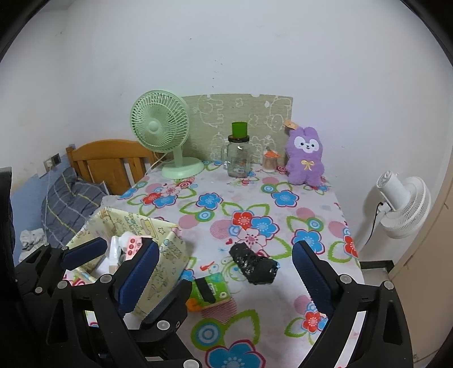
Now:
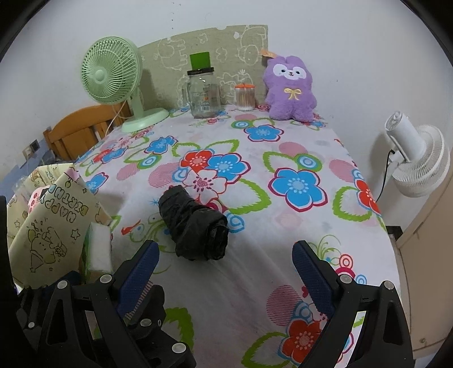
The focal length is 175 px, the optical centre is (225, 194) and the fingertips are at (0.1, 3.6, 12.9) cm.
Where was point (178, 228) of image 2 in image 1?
[249, 268]
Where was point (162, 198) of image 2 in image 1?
[232, 250]
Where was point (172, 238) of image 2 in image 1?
[243, 273]
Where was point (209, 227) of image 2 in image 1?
[271, 268]
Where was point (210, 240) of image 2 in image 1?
[270, 274]
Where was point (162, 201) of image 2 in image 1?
[234, 252]
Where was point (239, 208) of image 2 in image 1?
[276, 256]
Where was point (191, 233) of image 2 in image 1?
[261, 271]
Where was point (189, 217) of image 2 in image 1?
[258, 263]
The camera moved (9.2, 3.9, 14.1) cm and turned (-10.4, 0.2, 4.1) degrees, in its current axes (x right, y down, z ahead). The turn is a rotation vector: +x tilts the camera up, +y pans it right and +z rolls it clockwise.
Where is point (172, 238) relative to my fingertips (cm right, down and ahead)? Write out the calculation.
Same point in image 1: (243, 273)
Lens distortion: too large to triangulate
Estimated depth ≈ 16.7 cm
Right of the camera ≈ -5.3 cm
Down from the camera ≈ 4.5 cm
From the fingertips = (right, down, depth) − fingertips = (-5.3, 4.5, 16.7) − (0.1, 3.6, 12.9) = (-5.4, 0.9, 3.8) cm
Between the fingers? no
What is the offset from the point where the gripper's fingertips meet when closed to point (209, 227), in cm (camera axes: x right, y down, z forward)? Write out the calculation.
Same point in image 1: (271, 268)
Lens distortion: too large to triangulate
Estimated depth ≈ 13.2 cm
Right of the camera = (x − centre x) × depth / focal length = (209 − 225) × 13.2 / 175 = -1.2 cm
Down from the camera = (y − centre y) × depth / focal length = (227 − 194) × 13.2 / 175 = 2.5 cm
From the fingertips = (right, down, depth) − fingertips = (-1.2, 2.5, 13.2) − (0.1, 3.6, 12.9) = (-1.3, -1.1, 0.3) cm
Between the fingers? maybe
